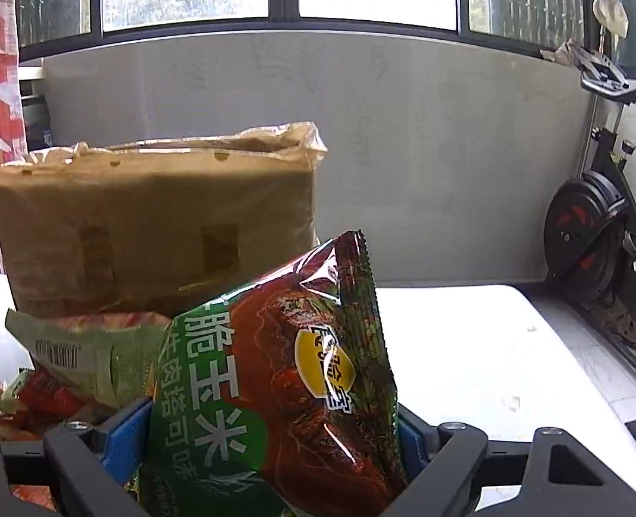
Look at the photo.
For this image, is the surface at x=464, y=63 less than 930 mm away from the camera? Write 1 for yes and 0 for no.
0

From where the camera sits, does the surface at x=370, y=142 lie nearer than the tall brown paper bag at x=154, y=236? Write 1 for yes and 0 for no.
0

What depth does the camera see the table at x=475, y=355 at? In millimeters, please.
471

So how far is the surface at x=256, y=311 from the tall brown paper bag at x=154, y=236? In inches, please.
9.6

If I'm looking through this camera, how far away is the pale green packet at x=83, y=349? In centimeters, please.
25.5

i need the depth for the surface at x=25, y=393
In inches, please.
13.4

